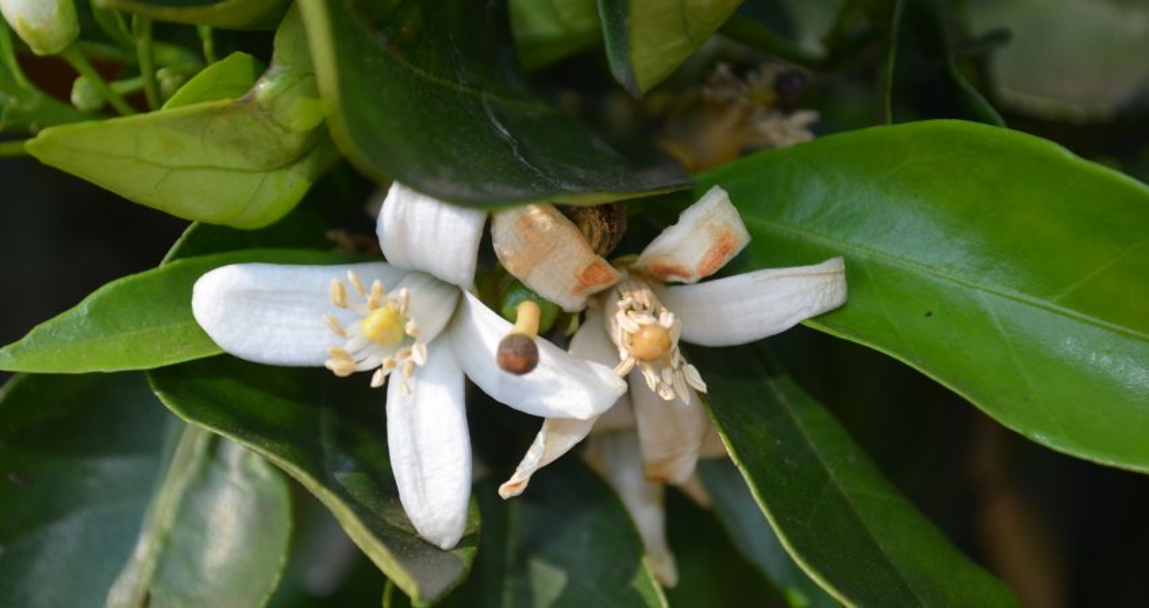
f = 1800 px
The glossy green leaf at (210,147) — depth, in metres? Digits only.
0.149

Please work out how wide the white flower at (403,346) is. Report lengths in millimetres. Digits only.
34

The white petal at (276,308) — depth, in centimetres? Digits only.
15.6

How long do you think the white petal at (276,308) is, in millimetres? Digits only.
18

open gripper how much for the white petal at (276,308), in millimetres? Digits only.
8

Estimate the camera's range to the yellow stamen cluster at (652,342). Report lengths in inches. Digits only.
5.9

